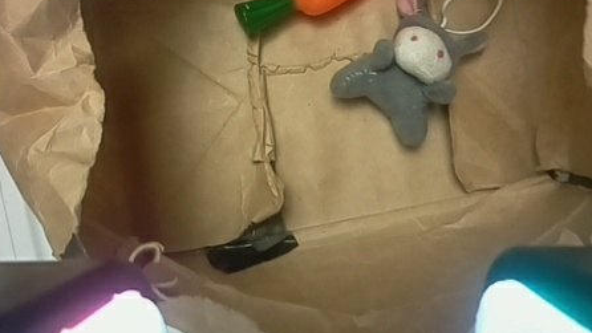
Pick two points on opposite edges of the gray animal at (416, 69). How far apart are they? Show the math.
Actual size ≈ 4.8 cm
Opposite edges: (377, 41), (454, 96)
Size in pixels = √((454 − 377)² + (96 − 41)²) = 95 px
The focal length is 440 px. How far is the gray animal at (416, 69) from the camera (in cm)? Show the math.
Depth = focal length × actual size / size in pixels = 440 × 4.8 / 95 = 22.2 cm
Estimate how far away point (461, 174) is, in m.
0.250
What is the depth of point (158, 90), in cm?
24.5
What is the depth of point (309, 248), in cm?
24.9
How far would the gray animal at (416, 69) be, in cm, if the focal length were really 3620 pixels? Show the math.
Depth = focal length × actual size / size in pixels = 3620 × 4.8 / 95 = 182.9 cm
